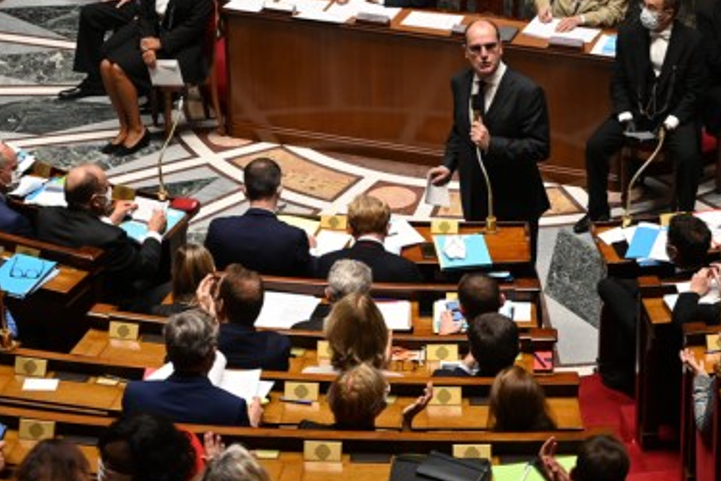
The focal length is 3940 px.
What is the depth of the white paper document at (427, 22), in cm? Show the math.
Endpoints: (402, 18), (460, 24)
Real size ≈ 32.3 cm
Size in pixels = √((460 − 402)² + (24 − 18)²) = 58 px
Depth = focal length × real size ÷ size in pixels = 3940 × 32.3 ÷ 58 = 2194.2 cm
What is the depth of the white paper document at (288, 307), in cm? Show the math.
Endpoints: (255, 325), (320, 299)
Real size ≈ 28.5 cm
Size in pixels = √((320 − 255)² + (325 − 299)²) = 70 px
Depth = focal length × real size ÷ size in pixels = 3940 × 28.5 ÷ 70 = 1604.1 cm
